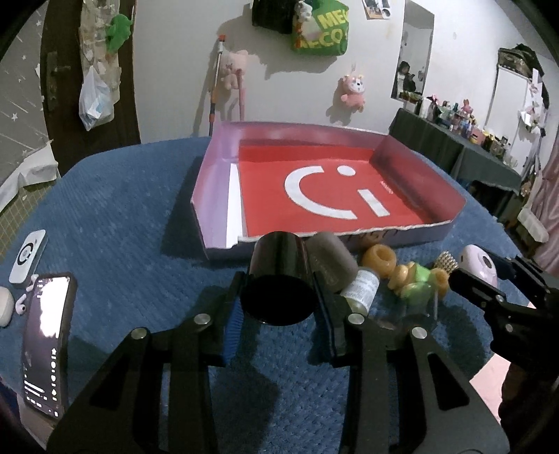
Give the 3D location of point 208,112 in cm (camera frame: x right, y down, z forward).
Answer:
(-44.5, -71.1, 120.9)

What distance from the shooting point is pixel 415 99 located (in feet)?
3.723

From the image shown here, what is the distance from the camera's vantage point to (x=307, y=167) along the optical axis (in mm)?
350

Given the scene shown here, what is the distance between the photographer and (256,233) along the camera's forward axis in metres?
0.225

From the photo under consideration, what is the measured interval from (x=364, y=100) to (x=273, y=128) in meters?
1.281

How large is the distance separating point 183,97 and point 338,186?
129.0cm

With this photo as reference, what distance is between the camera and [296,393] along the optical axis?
11.3 centimetres

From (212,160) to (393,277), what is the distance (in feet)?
0.796

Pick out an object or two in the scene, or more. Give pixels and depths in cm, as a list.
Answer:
- glossy black cylinder (280, 283): 9.5 cm
- desk (122, 210): 23.7 cm
- box (419, 174): 28.6 cm

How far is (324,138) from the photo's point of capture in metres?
0.351

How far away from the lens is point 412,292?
15.2 centimetres

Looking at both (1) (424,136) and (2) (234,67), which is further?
(1) (424,136)

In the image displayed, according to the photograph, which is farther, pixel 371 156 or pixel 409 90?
pixel 409 90

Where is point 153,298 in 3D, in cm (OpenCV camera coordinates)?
(-10.7, 6.5, 15.6)

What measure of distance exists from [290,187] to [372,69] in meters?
1.387

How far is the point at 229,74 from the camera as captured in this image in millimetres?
981

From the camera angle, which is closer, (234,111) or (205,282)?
(205,282)

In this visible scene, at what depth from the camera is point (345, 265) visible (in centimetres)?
15.9
